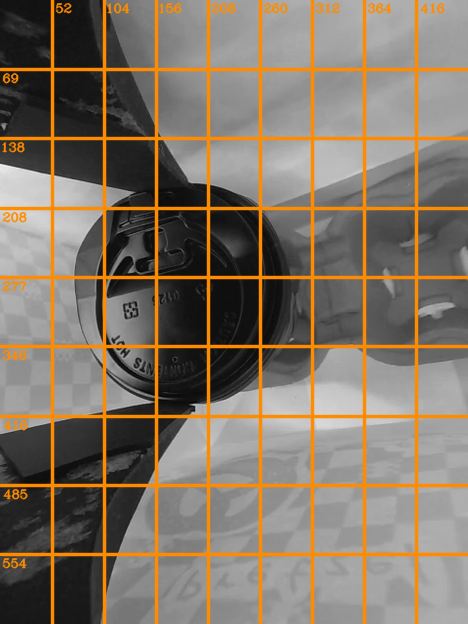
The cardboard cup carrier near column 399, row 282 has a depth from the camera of 24.4 cm.
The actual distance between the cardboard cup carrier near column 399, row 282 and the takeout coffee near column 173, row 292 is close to 16.6 cm.
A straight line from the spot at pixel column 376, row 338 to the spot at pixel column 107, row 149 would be 19.9 cm long.
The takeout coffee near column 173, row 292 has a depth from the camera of 13.9 cm.
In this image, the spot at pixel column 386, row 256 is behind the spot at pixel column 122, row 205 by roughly 9.9 cm.
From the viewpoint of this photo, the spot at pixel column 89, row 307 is 14.4 cm away.
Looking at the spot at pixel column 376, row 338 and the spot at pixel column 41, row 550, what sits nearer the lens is the spot at pixel column 41, row 550.
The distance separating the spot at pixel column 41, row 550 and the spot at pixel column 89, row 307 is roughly 9.9 cm.
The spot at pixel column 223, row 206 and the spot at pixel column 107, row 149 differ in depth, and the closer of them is the spot at pixel column 107, row 149.
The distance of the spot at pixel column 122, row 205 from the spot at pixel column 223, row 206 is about 4.0 cm.
